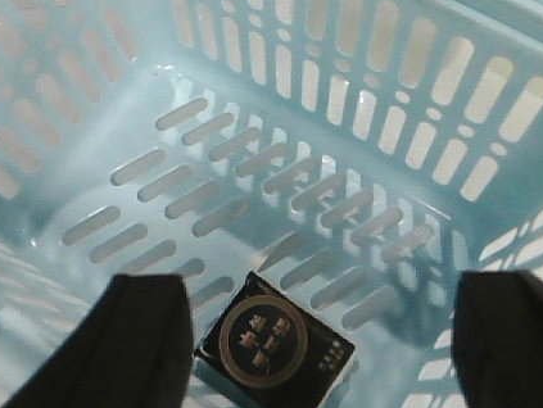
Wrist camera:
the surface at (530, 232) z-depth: 29.2 centimeters.
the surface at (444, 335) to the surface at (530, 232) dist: 8.7 centimeters.
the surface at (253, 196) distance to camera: 41.1 centimeters.
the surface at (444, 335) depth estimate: 35.2 centimeters.
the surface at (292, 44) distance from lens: 35.2 centimeters.
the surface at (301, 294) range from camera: 38.7 centimeters.
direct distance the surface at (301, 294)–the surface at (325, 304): 1.6 centimeters.
